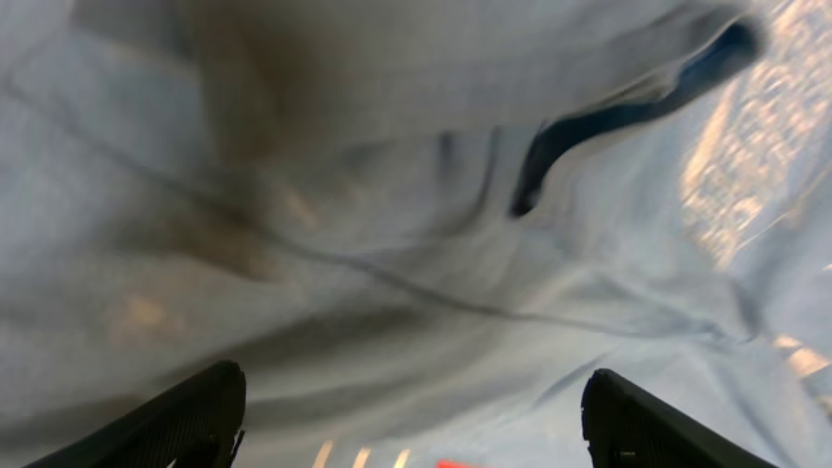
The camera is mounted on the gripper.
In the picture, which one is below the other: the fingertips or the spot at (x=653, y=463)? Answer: the spot at (x=653, y=463)
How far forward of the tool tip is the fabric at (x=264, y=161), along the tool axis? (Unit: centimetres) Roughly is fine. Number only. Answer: 4
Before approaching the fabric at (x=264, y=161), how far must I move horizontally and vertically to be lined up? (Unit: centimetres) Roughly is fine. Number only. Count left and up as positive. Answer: 4, 4
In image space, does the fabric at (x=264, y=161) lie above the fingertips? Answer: yes
